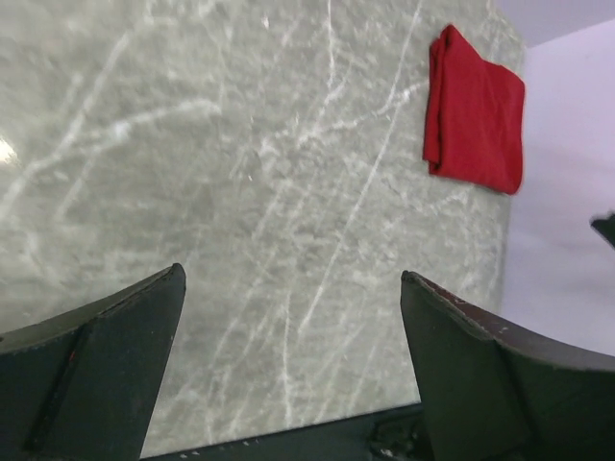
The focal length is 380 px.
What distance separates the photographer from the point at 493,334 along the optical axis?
0.084 m

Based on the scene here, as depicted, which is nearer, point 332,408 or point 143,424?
point 143,424

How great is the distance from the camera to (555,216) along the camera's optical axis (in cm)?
70.1

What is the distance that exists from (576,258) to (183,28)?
71.9cm

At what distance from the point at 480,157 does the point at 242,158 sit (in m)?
0.415

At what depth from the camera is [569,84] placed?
0.724 meters

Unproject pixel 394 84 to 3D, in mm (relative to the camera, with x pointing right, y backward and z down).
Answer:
(119, -505, -199)

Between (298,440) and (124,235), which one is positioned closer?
(124,235)

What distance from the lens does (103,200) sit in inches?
11.28

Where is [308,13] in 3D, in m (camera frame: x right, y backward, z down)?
(0.003, -0.409, -0.240)

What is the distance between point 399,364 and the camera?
0.524 m

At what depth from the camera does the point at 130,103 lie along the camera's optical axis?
297 millimetres

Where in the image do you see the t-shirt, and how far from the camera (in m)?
(476, 120), 0.594 m

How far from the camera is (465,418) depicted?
0.289 feet

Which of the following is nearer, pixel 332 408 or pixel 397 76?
pixel 332 408

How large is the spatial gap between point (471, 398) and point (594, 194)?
0.754m

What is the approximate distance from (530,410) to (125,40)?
345 millimetres

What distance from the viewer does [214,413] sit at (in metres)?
0.350
